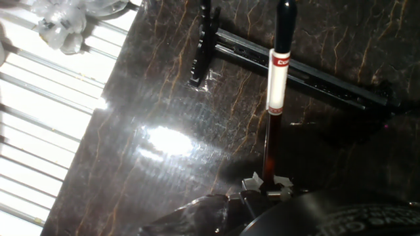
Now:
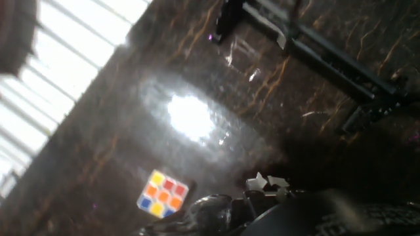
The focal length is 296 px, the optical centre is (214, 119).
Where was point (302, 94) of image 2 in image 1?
[292, 116]
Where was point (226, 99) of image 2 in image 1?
[219, 140]
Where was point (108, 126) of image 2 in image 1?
[103, 197]
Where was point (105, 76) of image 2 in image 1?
[87, 146]
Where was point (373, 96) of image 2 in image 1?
[363, 107]
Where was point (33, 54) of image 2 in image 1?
[4, 141]
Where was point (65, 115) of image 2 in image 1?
[54, 198]
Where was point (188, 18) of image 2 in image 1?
[160, 67]
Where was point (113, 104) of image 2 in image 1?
[103, 173]
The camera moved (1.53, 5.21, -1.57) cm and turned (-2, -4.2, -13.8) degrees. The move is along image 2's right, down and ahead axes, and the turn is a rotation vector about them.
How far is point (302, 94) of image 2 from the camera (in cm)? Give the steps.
In image 1: (292, 116)
Lens distortion: small
Without the rotation = (292, 116) rotated by (2, 4.2, 13.8) degrees = (315, 127)
Shift in y = 127 - 94 = 33 px
Pixels from centre = 127 - 119 = 8 px
Depth = (focal length × move down - pixels from centre × move ahead) / shift = (296 × 5.21 - 8 × (-1.57)) / 33 = (1542.16 - (-12.56)) / 33 = 1554.72 / 33 = 47.1 cm
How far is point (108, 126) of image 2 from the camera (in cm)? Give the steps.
In image 1: (103, 197)
Lens distortion: small
Without the rotation = (103, 197) rotated by (2, 4.2, 13.8) degrees = (114, 159)
Shift in y = 159 - 126 = 33 px
Pixels from centre = 159 - 119 = 40 px
Depth = (focal length × move down - pixels from centre × move ahead) / shift = (296 × 5.21 - 40 × (-1.57)) / 33 = (1542.16 - (-62.8)) / 33 = 1604.96 / 33 = 48.6 cm
